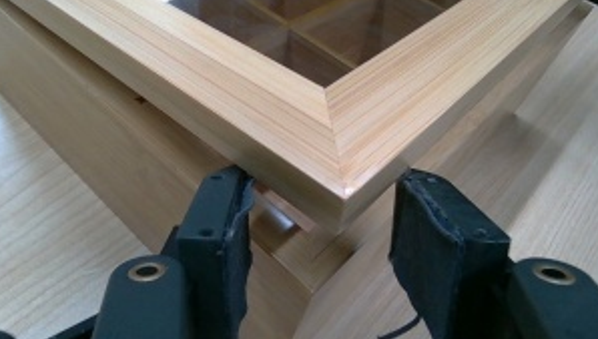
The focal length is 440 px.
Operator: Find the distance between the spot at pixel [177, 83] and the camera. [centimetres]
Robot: approximately 9.5 cm
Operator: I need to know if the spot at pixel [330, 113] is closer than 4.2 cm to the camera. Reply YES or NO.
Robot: NO
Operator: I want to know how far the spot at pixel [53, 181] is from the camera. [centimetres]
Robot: approximately 20.0 cm
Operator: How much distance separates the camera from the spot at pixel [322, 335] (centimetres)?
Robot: approximately 17.5 cm
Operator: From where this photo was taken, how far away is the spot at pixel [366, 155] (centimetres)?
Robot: approximately 8.5 cm
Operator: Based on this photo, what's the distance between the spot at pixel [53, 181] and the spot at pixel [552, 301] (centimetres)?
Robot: approximately 20.6 cm
